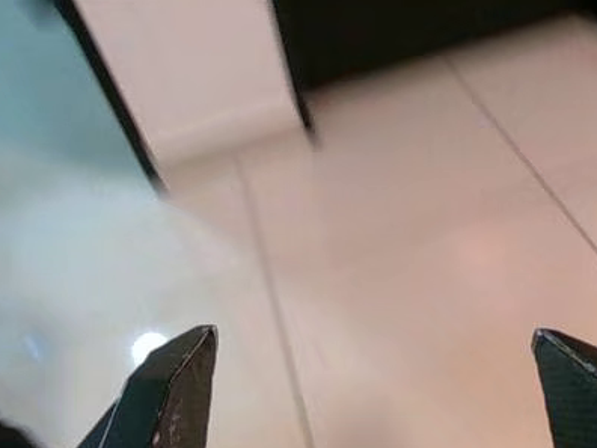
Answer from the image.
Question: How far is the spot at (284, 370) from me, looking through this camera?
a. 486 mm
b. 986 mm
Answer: b.

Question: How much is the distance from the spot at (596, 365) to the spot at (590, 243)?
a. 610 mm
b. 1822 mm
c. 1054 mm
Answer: c.

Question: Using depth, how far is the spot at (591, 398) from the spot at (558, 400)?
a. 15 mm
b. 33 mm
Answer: a.

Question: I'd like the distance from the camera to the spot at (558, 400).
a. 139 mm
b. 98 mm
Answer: b.

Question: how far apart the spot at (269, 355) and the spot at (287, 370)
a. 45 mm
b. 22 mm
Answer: a.

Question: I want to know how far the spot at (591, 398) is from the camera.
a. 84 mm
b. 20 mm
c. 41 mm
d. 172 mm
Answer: a.

